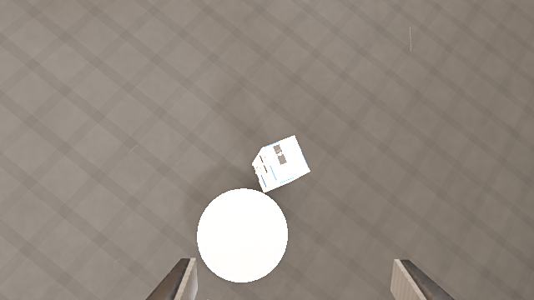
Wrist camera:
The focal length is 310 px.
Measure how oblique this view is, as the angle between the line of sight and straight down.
16°
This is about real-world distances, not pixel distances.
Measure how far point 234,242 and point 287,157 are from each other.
11cm
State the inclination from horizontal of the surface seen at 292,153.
0°
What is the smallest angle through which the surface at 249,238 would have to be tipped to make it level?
0°
